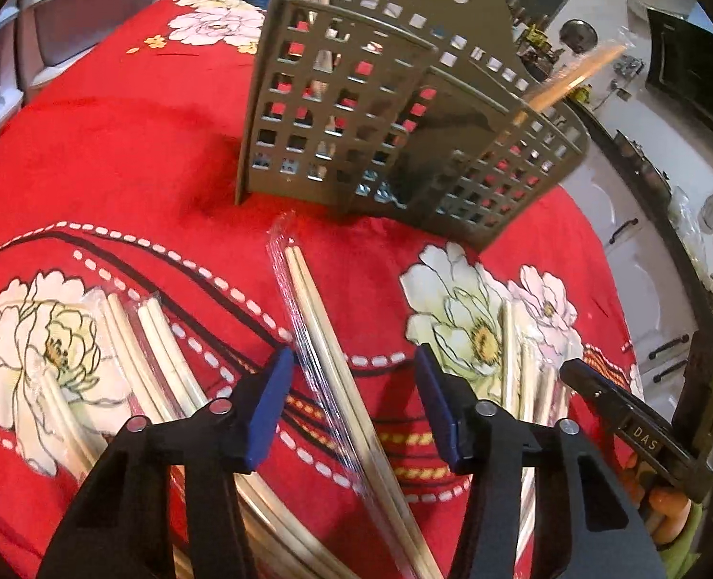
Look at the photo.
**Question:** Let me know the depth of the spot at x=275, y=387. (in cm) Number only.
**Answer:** 9.4

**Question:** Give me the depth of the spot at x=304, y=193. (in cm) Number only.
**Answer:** 14.6

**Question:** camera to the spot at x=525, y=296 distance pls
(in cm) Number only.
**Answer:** 20.0

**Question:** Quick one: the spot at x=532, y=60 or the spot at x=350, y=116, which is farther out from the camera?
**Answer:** spot at x=532, y=60

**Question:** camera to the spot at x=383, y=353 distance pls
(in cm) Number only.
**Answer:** 12.9

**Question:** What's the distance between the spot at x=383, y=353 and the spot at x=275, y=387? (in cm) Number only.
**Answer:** 5.3

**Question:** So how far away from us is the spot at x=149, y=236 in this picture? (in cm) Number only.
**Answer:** 11.0

